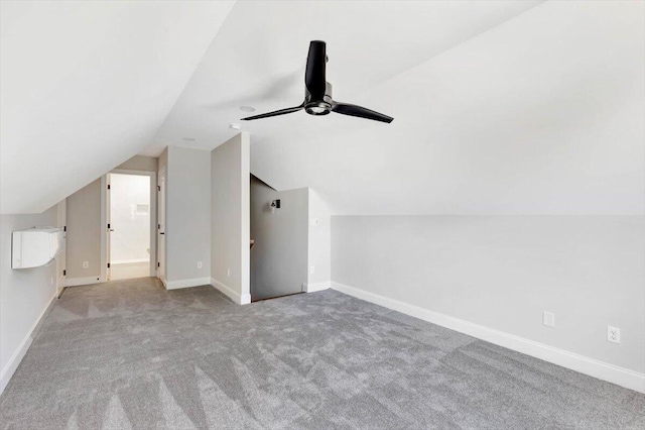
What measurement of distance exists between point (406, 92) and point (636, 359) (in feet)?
8.49

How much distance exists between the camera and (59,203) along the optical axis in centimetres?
496

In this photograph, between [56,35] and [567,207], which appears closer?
[56,35]

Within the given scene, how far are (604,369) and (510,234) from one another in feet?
3.93

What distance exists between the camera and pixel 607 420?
1895mm

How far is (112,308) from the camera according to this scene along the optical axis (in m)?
4.03

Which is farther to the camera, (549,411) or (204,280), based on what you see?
(204,280)

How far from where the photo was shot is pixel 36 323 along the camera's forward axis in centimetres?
324

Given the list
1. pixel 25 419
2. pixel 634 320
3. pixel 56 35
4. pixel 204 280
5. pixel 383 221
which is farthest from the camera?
pixel 204 280

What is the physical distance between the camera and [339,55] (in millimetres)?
2213

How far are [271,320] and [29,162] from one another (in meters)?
2.60

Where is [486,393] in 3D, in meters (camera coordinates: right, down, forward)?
(1.14, 1.24, 2.16)

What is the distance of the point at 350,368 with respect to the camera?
2.47m

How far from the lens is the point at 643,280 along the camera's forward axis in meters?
2.21

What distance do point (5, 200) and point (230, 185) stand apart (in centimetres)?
271

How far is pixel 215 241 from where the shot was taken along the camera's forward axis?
17.0ft

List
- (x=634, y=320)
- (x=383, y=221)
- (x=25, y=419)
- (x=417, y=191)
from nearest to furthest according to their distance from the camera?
(x=25, y=419) → (x=634, y=320) → (x=417, y=191) → (x=383, y=221)

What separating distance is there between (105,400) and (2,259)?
1.34 meters

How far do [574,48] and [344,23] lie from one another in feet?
4.22

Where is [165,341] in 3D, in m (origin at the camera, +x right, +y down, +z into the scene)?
(-1.51, 1.22, 2.99)

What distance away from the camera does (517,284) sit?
9.36 ft

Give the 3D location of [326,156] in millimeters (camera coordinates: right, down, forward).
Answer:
(44, -724, 3863)

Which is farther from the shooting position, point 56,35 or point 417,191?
point 417,191
